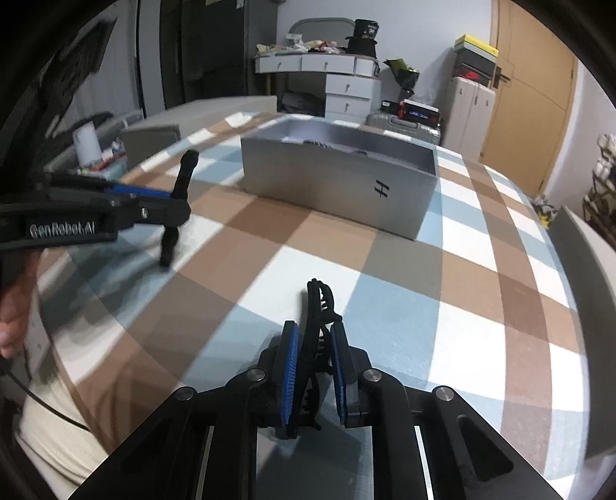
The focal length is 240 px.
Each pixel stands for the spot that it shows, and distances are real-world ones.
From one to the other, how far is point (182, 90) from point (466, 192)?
278.7cm

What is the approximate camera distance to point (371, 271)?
17.3 cm

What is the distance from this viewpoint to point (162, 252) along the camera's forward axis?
0.511ft

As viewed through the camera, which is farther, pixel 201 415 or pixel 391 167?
pixel 391 167

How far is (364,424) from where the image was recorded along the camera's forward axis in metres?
0.066

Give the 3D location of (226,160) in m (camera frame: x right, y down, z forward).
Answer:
(-0.133, -0.161, 0.313)

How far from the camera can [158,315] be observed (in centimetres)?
13.5

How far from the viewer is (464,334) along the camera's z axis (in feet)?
0.447

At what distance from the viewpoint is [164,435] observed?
48mm

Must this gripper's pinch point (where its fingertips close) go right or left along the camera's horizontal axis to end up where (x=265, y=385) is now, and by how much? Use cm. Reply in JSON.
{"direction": "left", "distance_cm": 1.8}

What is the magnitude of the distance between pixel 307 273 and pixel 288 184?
0.097m

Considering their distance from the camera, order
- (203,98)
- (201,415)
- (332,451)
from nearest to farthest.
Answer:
(201,415) → (332,451) → (203,98)

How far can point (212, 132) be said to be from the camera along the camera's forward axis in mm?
430

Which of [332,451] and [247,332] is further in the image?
[247,332]

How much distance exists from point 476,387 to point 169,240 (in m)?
0.237

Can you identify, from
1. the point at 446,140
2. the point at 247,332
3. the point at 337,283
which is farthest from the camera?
the point at 446,140

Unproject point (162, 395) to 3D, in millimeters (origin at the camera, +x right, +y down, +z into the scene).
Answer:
(-86, 73, 99)

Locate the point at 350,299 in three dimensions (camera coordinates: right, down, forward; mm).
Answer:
(23, 21, 155)

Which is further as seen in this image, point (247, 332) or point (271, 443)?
point (247, 332)

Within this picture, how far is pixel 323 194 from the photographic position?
0.207 metres

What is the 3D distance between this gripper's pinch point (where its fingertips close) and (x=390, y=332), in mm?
47

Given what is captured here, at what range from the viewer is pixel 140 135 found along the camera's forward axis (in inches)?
17.66

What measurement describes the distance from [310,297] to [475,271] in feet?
0.496

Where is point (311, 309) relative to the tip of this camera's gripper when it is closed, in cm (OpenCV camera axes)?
(-0.3, -1.2, 0.9)

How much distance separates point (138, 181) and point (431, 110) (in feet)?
4.710

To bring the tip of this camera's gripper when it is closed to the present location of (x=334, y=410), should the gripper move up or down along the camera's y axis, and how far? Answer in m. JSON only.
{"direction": "down", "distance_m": 0.037}

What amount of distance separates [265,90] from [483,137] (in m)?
1.782
